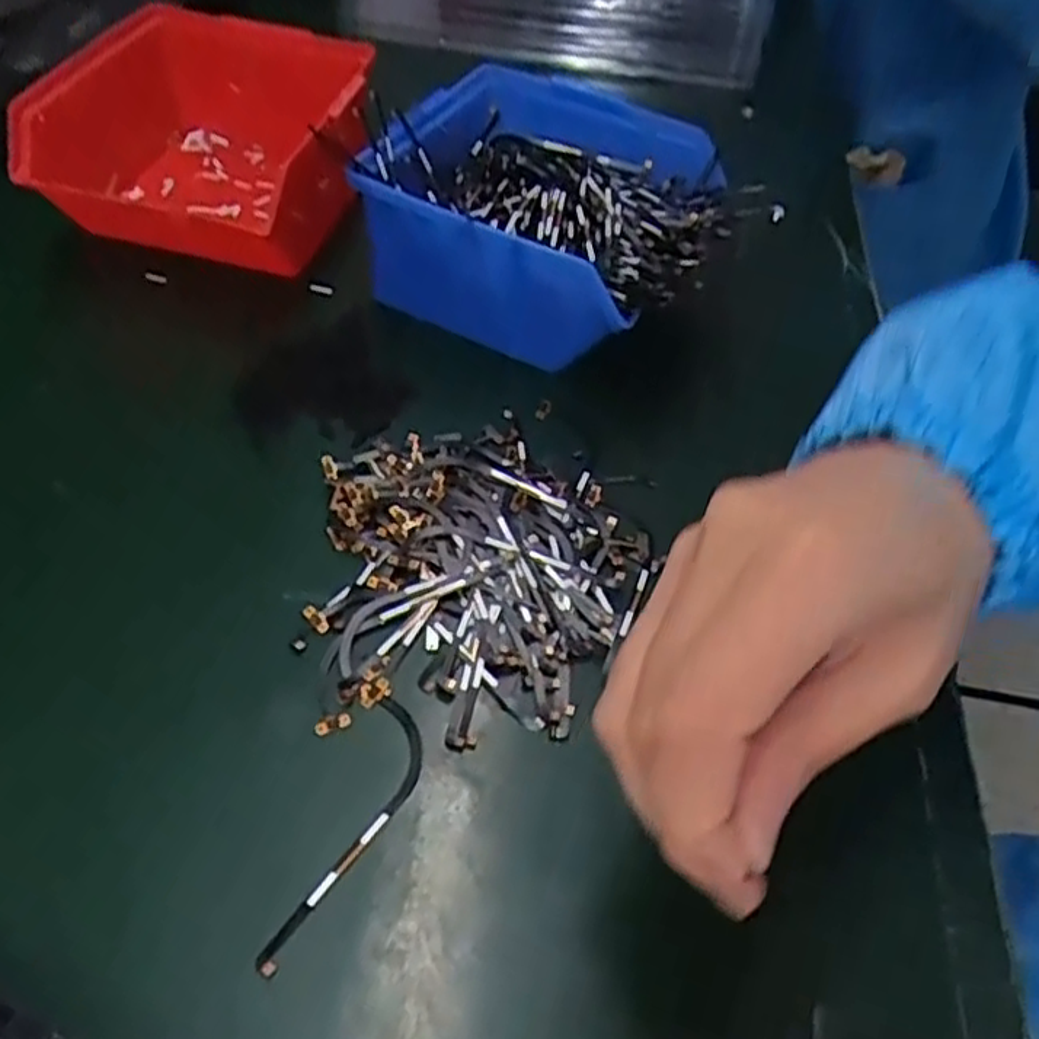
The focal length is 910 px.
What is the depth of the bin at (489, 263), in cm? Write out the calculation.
Edge pixels: (364, 204), (635, 317)
Real span ≈ 13.1 cm
Span in the image = sqrt((635 - 364)^2 + (317 - 204)^2) = 294 px
Depth = focal length * real span / span in the image = 910 * 13.1 / 294 = 40.5 cm
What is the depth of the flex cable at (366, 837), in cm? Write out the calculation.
Edge pixels: (402, 706), (270, 978)
Real span ≈ 8.7 cm
Span in the image = sqrt((402 - 270)^2 + (978 - 706)^2) = 302 px
Depth = focal length * real span / span in the image = 910 * 8.7 / 302 = 26.2 cm
